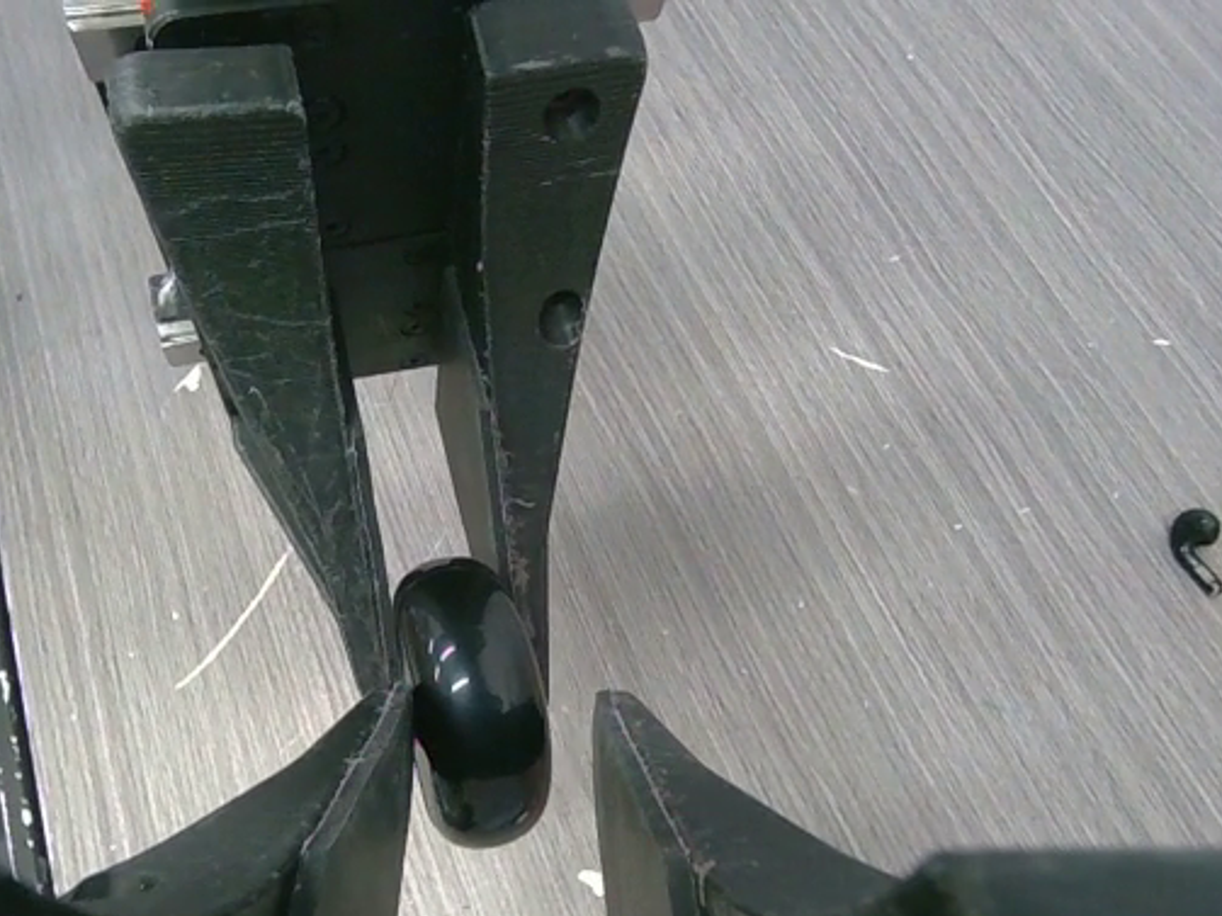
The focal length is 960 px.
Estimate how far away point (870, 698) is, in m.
0.35
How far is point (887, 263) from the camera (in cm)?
41.5
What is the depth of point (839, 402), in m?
0.39
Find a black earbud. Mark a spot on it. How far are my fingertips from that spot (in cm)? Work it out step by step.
Where the fingertips would meet: at (502, 708), depth ≈ 14.9 cm
Black earbud: at (1196, 528), depth ≈ 34.9 cm
Ahead = object depth - fingertip depth = 34.9 - 14.9 = 20.0 cm
Right of the fingertips ≈ 25.4 cm
Down from the fingertips ≈ -4.2 cm
Total distance = sqrt(ahead^2 + right^2 + down^2) = sqrt(20.0^2 + 25.4^2 + (-4.2)^2) = 32.6 cm
